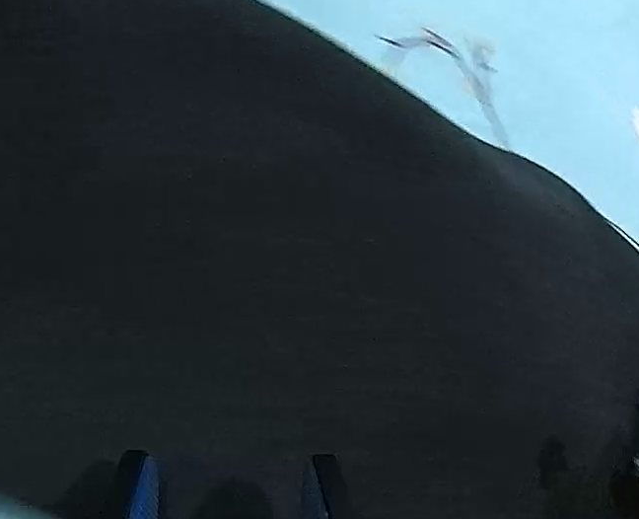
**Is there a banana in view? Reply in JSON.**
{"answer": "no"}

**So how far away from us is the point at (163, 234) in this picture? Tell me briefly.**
The depth of the point at (163, 234) is 14.4 cm.

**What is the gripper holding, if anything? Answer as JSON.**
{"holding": null}

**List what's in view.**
Large dark surface, pale blue background, thin branch-like shape, two gripper tips

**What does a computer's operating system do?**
It manages the computer's hardware and lets programs run on it.

